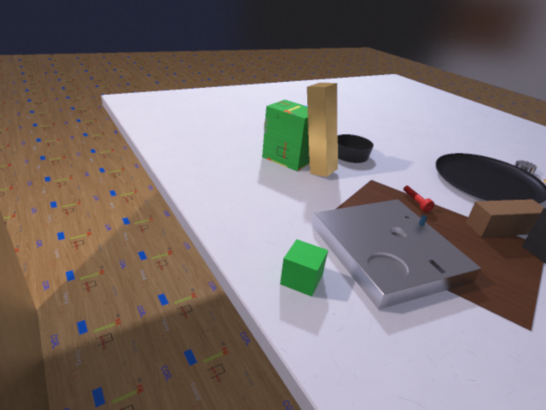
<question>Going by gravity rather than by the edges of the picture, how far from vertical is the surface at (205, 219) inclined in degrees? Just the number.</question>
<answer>90</answer>
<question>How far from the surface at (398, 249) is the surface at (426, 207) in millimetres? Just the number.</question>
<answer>162</answer>
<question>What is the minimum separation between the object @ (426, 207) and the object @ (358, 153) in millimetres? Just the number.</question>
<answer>124</answer>
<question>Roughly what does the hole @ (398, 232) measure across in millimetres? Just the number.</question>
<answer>24</answer>
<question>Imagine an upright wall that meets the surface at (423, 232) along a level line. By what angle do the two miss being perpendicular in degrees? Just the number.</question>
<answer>0</answer>
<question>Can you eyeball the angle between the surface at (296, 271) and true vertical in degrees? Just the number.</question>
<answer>0</answer>
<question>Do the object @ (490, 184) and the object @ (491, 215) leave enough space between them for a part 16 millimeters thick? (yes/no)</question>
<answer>yes</answer>
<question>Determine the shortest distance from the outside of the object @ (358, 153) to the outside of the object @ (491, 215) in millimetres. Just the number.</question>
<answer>232</answer>
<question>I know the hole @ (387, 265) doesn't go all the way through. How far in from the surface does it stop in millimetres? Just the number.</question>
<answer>4</answer>
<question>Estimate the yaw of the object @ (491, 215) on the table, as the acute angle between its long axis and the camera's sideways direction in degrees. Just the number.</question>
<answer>11</answer>
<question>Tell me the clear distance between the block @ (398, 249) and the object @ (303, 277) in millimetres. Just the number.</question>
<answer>34</answer>
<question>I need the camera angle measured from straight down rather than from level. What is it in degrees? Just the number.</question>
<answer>57</answer>
